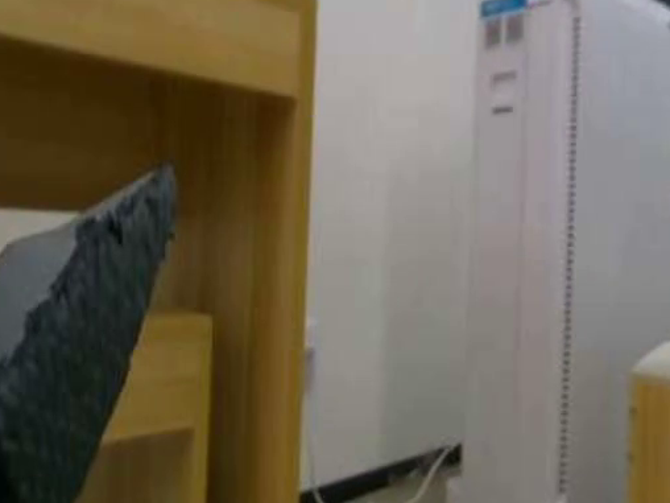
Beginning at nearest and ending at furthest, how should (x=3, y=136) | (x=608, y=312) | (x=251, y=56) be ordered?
(x=251, y=56) → (x=3, y=136) → (x=608, y=312)

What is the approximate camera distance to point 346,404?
163.0cm

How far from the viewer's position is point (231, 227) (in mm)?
773

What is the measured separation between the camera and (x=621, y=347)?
1264 millimetres

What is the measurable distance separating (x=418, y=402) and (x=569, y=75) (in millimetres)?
837

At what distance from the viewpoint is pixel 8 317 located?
0.085 m

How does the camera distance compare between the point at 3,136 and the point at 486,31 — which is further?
the point at 486,31

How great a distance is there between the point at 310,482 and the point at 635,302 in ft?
2.648

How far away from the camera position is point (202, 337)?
686 mm

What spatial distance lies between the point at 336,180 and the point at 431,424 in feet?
2.037

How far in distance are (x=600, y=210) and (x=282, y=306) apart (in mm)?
737

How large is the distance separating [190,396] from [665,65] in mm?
1247

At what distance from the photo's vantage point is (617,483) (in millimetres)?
1304

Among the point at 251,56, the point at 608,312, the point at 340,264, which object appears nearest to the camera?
the point at 251,56

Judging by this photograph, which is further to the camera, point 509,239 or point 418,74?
point 418,74

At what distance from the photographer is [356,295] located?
1627mm

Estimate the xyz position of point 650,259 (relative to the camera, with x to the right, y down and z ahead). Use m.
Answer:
(0.664, 0.013, 1.293)

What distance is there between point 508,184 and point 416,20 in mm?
609

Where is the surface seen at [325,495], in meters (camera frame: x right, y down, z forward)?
(-0.021, 0.442, 1.597)

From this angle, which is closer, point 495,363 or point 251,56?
point 251,56

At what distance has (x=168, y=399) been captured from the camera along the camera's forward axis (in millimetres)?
667

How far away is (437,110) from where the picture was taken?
177.5cm

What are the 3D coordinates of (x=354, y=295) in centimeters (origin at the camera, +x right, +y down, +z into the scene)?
(5.1, 7.9, 162.3)
